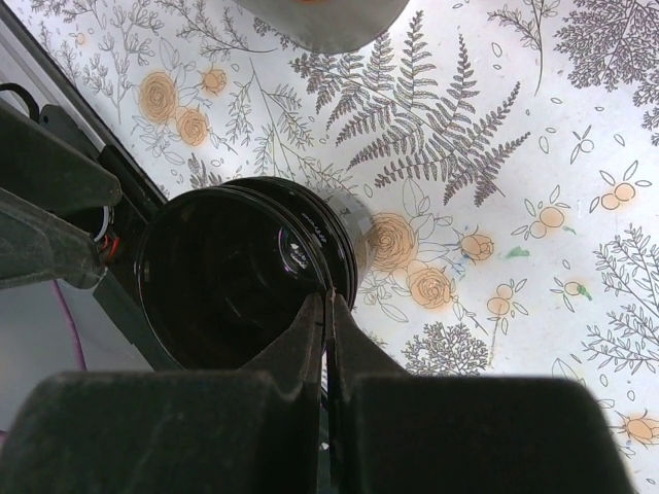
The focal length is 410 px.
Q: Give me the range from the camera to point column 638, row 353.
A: 0.224 metres
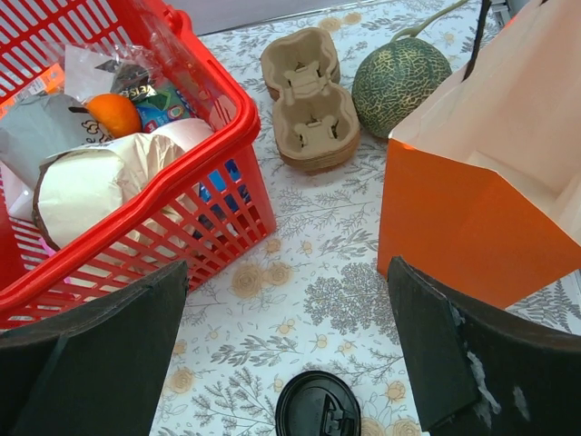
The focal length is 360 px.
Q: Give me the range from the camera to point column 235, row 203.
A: 0.350 metres
